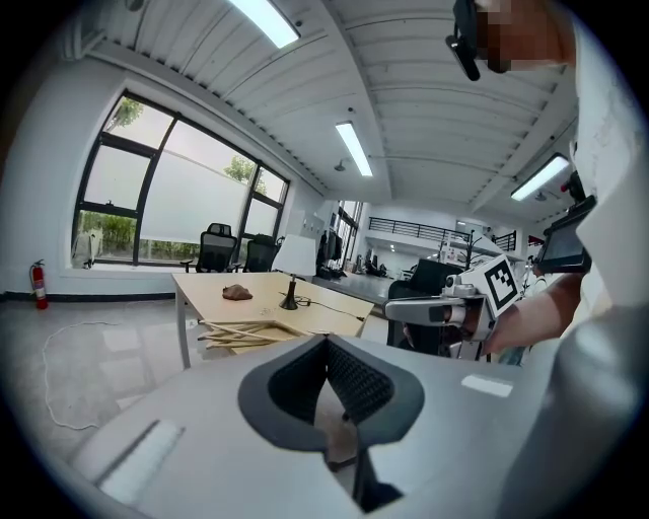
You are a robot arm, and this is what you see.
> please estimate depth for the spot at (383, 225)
182.2 inches.
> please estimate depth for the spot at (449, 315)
6.2 inches.
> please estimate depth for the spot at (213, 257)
72.0 inches.
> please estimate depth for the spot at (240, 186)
99.4 inches.
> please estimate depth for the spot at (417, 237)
166.3 inches.
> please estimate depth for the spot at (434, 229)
161.6 inches.
